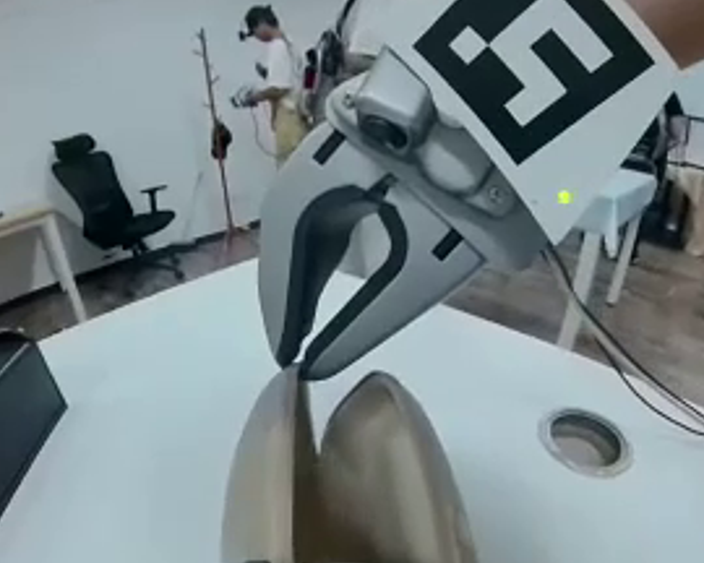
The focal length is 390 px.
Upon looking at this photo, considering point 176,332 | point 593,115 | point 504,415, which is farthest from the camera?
point 176,332

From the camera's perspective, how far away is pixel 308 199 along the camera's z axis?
6.77 inches

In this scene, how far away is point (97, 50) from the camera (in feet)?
8.140

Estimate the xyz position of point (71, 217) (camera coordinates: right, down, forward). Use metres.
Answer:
(-2.102, -0.585, 2.605)

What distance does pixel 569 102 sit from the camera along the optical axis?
0.106 m

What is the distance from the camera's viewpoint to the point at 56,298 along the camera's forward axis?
2.487 m

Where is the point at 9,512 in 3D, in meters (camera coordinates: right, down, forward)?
(-0.222, 0.142, 0.167)

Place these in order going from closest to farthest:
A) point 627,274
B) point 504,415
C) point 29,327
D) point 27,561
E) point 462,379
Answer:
point 27,561
point 504,415
point 462,379
point 29,327
point 627,274

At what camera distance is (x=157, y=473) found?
0.214 meters

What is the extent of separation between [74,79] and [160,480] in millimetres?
3340

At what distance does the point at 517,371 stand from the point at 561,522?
0.486 ft

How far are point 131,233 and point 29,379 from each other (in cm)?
265.3

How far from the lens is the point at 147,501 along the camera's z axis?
192 mm

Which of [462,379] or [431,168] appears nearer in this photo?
[431,168]

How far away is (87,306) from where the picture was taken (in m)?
2.338

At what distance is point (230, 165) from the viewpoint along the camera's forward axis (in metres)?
3.451

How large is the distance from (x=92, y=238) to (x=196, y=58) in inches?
68.71

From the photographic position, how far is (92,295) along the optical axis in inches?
98.22

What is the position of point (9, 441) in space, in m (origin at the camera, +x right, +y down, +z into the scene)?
(-0.234, 0.101, 0.192)

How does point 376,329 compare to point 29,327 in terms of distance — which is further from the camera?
point 29,327

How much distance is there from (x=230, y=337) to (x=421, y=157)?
294mm

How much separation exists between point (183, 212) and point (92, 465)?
3.375 meters

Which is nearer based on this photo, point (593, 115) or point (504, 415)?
point (593, 115)
